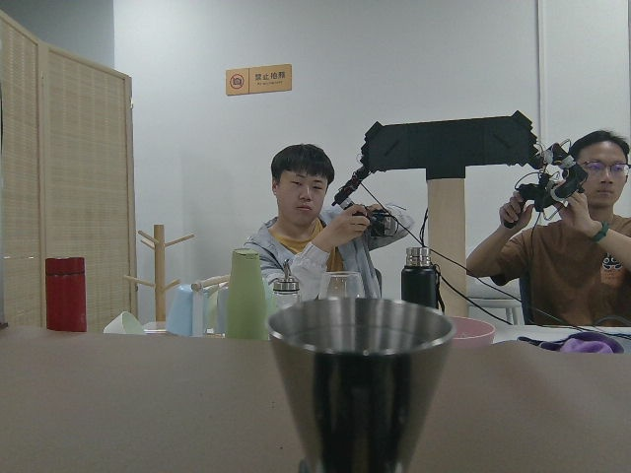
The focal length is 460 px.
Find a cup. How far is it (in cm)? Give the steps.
Location: (338, 285)
Opposite edges: (320, 285), (361, 284)
Span in pixels = √((361 - 320)² + (285 - 284)²) = 41 px
Physical span ≈ 6.6 cm
Distance = focal length × physical span / span in pixels = 460 × 6.6 / 41 = 74.0 cm
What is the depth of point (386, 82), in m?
2.516
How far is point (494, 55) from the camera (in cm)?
239.9
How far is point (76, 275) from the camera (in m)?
0.812
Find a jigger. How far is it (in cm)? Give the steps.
Location: (353, 418)
Opposite edges: (285, 385), (436, 385)
Span in pixels = 436 - 285 = 151 px
Physical span ≈ 7.1 cm
Distance = focal length × physical span / span in pixels = 460 × 7.1 / 151 = 21.6 cm
